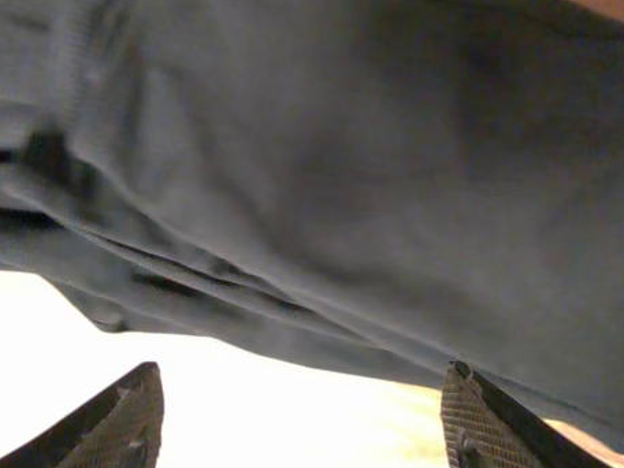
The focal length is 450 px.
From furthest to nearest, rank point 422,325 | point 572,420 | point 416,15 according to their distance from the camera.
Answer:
point 572,420 > point 422,325 > point 416,15

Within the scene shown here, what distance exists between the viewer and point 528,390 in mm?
203

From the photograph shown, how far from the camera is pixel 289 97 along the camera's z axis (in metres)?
0.17

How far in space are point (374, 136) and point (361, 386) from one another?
0.379ft

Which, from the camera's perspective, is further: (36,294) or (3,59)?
(36,294)

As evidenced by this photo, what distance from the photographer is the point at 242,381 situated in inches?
8.25

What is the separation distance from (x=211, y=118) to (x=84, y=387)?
0.15 metres

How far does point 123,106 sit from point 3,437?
18.7 centimetres

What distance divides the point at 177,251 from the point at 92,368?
3.19 inches

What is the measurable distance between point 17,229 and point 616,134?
245 mm

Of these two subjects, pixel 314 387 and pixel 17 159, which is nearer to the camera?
pixel 17 159

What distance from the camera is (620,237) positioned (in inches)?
7.03

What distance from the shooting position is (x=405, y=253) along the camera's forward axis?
0.18m

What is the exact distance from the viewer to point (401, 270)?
7.17 inches

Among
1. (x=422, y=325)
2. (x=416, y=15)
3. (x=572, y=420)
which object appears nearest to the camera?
(x=416, y=15)

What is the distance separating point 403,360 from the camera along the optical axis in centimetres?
20.2

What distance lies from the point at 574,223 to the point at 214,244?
0.14 metres

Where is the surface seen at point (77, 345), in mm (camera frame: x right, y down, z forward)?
(-111, 53, 207)

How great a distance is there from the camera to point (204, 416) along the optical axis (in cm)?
21.6

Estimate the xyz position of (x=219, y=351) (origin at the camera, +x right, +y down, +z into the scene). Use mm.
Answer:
(-43, 54, 205)

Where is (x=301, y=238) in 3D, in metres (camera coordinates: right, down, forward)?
(-0.004, 0.002, 0.179)

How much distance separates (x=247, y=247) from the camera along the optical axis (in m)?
0.18

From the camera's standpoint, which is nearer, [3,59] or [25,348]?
[3,59]
